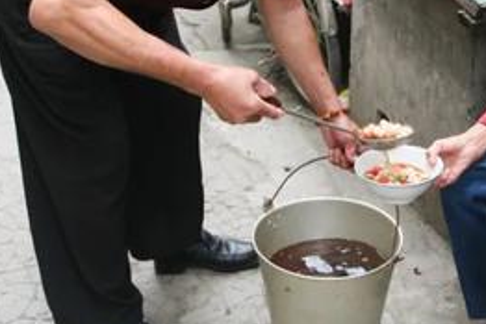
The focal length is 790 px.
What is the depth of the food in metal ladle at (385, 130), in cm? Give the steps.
Edges: (359, 129), (412, 133)
Actual size ≈ 15.1 cm
Size in the image = √((412 - 359)² + (133 - 129)²) = 53 px
Distance = focal length · actual size / size in the image = 790 · 15.1 / 53 = 225.1 cm
